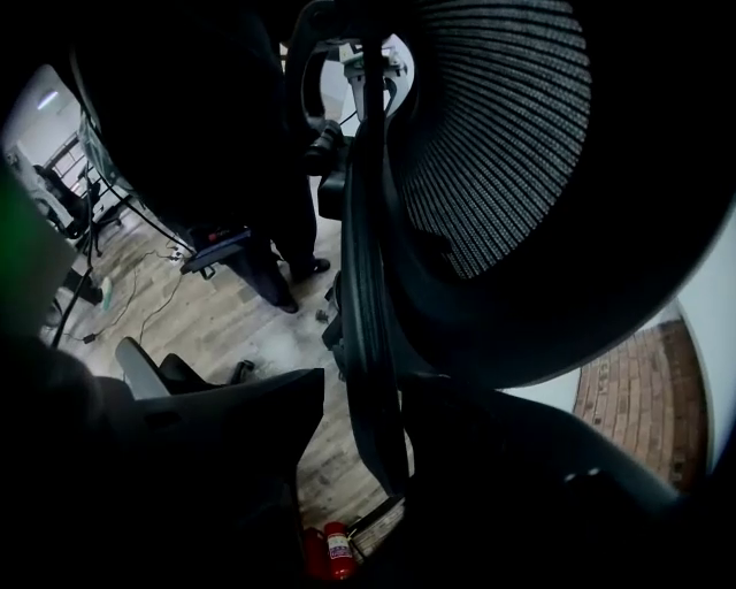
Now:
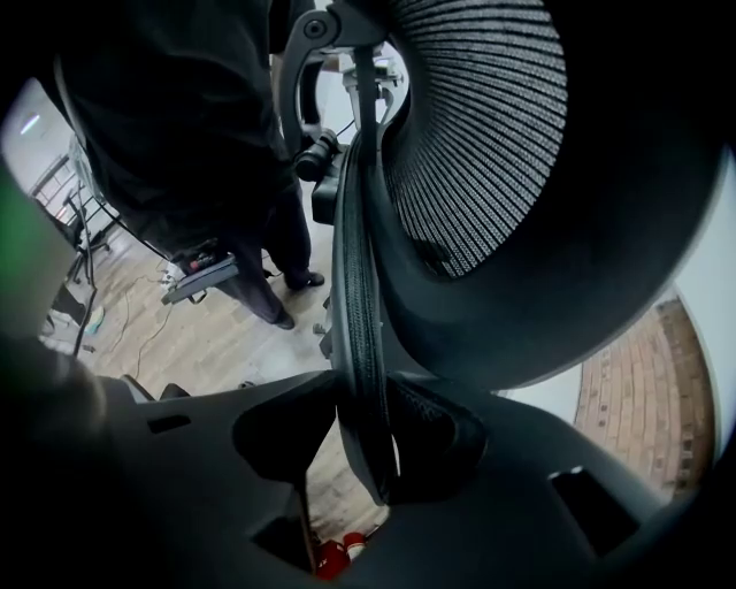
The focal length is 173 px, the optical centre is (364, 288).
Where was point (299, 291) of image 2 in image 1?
[305, 279]
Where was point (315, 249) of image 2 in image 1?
[322, 238]
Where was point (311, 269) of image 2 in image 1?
[316, 256]
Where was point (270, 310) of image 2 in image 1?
[276, 292]
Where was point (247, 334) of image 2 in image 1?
[251, 314]
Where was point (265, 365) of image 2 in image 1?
[265, 345]
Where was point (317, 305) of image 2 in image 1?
[322, 292]
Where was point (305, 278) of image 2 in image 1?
[311, 265]
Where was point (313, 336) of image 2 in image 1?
[315, 322]
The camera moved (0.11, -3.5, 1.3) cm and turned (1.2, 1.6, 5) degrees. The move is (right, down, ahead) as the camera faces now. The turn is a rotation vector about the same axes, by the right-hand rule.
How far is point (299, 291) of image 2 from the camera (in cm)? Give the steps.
Same point in image 1: (305, 279)
Lens distortion: small
Corrected for the turn = (305, 279) rotated by (-1.2, -1.6, -5) degrees = (299, 288)
Shift in y = 288 - 291 = -3 px, too small to triangulate
Depth ≈ 115.3 cm
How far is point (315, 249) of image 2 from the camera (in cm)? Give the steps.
Same point in image 1: (322, 238)
Lens distortion: small
Corrected for the turn = (322, 238) rotated by (-1.2, -1.6, -5) degrees = (313, 246)
Shift in y = 246 - 249 = -3 px, too small to triangulate
Depth ≈ 133.3 cm
